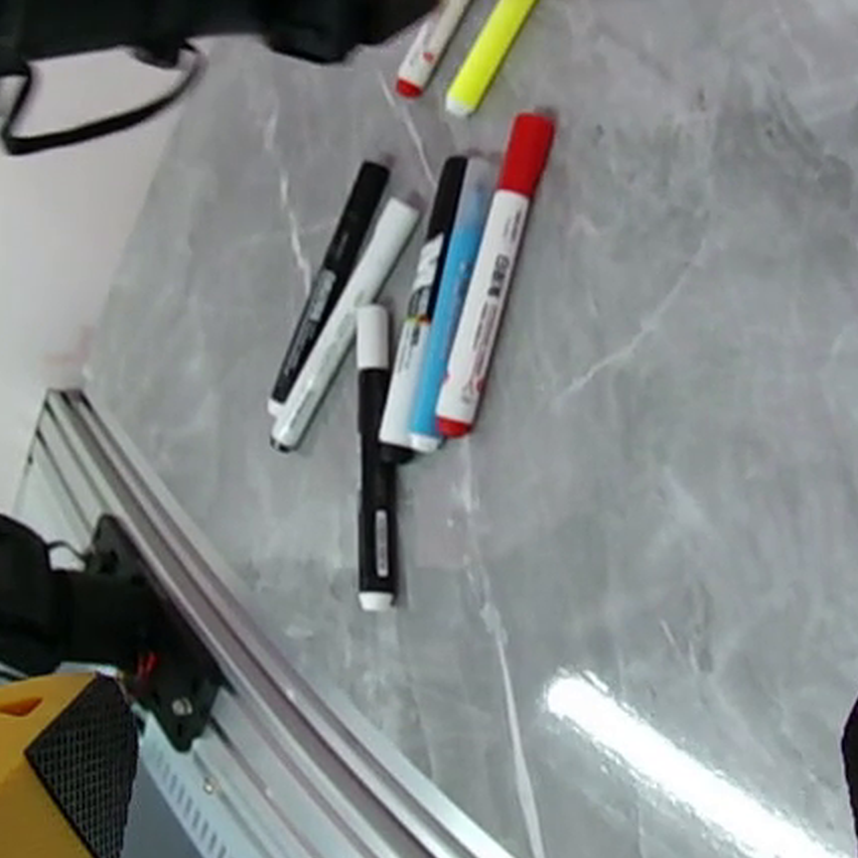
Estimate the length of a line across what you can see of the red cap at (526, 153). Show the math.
Real span ≈ 3.8 cm
Endpoints: (515, 194), (539, 113)
Span in pixels = √((539 − 515)² + (194 − 113)²) = 84 px
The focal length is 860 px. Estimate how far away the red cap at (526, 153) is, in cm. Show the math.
Distance from the camera = focal length × real span / span in pixels = 860 × 3.8 / 84 = 38.9 cm
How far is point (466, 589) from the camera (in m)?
0.34
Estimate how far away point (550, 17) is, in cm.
40.1
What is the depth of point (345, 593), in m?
0.39
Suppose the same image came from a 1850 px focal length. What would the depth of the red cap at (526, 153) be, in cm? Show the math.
Distance from the camera = focal length × real span / span in pixels = 1850 × 3.8 / 84 = 83.7 cm
